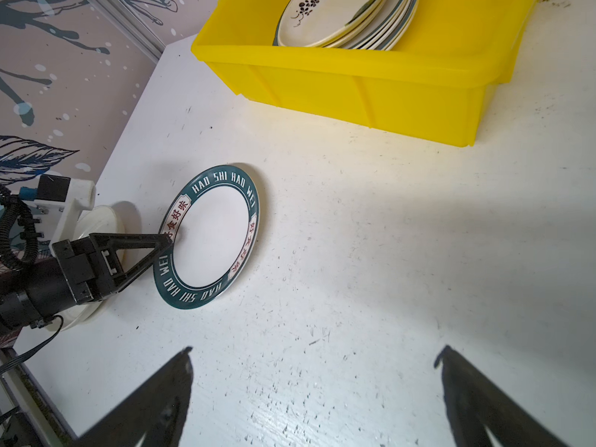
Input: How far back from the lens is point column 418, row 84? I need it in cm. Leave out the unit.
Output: 17.5
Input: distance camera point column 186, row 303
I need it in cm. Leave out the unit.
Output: 32.0
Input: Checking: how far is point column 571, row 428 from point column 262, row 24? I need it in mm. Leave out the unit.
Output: 519
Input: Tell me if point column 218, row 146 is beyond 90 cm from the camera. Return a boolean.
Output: false
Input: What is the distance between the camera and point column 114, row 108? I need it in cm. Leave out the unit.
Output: 66.5
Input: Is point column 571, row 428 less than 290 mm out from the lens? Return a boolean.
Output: true
